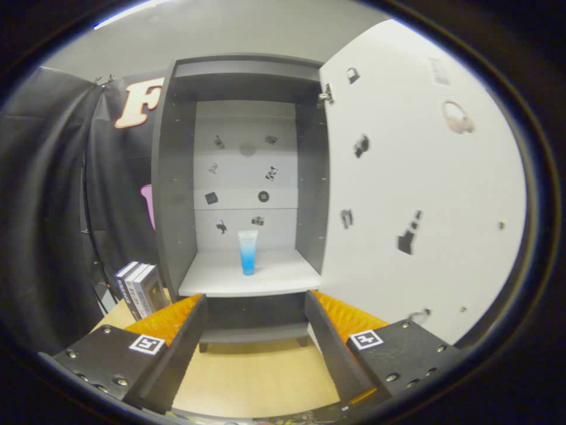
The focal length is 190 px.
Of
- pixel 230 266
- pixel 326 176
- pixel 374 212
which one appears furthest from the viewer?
pixel 230 266

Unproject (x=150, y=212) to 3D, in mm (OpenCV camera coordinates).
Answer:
(-518, -4, 634)

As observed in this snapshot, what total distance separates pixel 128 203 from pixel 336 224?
2.522 ft

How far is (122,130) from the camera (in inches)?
20.75

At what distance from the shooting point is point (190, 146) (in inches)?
19.53

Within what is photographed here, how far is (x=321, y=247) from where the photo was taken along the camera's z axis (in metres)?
0.465

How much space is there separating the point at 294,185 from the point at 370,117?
1.467 ft

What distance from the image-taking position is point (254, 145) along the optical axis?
0.604m

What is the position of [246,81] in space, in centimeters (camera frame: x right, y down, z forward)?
(-7.5, -37.1, 36.4)

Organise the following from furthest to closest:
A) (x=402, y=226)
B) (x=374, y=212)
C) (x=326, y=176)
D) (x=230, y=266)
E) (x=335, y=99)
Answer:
(x=230, y=266) → (x=326, y=176) → (x=335, y=99) → (x=374, y=212) → (x=402, y=226)

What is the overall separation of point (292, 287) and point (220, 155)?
0.499 metres

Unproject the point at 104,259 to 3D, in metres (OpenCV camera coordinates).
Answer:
(-0.835, 0.249, 0.591)

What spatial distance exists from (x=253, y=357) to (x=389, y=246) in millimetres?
525

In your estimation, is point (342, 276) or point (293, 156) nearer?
point (342, 276)

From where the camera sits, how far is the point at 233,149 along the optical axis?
591 millimetres

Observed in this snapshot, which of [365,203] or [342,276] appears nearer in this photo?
[365,203]

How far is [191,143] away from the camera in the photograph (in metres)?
0.515

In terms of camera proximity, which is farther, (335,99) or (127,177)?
(127,177)

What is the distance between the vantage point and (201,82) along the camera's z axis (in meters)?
0.335

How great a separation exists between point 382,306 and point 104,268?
42.72 inches

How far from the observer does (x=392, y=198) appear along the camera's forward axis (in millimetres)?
213

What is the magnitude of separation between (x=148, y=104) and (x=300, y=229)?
0.836 m

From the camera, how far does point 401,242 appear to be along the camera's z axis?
0.196m
